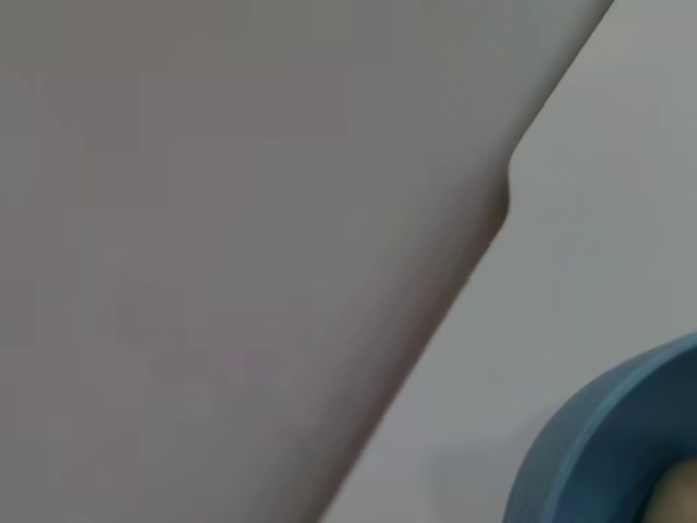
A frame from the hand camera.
Of the two, the point at [359, 429] and the point at [602, 314], the farther is the point at [359, 429].
Measured point to point, the point at [359, 429] and the point at [657, 60] are 320 millimetres apart.
Straight-line distance, the point at [292, 396] to the point at [504, 120]: 238 millimetres.
The point at [472, 381] is at a depth of 381 millimetres.
Of the point at [292, 396] and the point at [479, 168], the more remote from the camera is the point at [479, 168].
